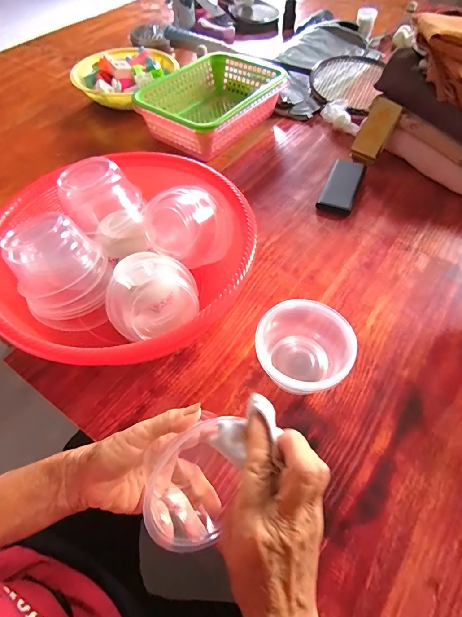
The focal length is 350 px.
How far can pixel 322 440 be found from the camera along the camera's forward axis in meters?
0.420

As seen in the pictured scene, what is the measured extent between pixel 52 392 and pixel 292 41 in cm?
116.7

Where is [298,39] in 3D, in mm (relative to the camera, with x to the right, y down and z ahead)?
(203, -803, 1040)

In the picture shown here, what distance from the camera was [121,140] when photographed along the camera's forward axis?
2.670 feet

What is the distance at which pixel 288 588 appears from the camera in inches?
9.06

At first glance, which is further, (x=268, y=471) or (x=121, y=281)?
(x=121, y=281)

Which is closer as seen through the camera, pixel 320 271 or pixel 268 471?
pixel 268 471

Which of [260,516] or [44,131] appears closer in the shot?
[260,516]

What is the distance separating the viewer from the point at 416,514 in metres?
0.376

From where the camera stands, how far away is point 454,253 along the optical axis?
0.574 metres

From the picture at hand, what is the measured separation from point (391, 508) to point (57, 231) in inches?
19.30

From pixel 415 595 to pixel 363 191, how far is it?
1.998ft

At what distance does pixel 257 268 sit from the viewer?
570mm

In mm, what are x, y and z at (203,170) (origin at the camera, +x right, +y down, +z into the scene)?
(-41, -208, 525)

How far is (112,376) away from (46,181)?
12.07 inches

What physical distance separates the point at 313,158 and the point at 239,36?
0.704m

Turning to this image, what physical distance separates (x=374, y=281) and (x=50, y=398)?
49.7cm

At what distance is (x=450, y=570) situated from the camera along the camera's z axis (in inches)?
13.69

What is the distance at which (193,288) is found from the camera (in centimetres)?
45.9

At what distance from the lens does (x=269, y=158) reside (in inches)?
29.34

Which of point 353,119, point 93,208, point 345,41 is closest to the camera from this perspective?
point 93,208

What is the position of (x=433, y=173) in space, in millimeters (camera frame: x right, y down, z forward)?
(395, -263, 677)

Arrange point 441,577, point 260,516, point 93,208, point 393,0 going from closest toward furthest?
point 260,516, point 441,577, point 93,208, point 393,0
